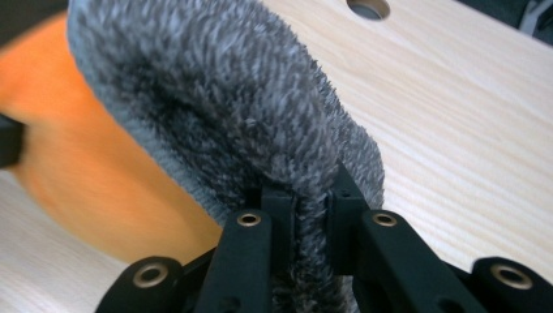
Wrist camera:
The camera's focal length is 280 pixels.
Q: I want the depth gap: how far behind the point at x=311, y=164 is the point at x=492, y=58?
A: about 22.0 centimetres
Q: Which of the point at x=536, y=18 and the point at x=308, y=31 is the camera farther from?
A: the point at x=536, y=18
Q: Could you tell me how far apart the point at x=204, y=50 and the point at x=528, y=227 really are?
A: about 26.5 centimetres
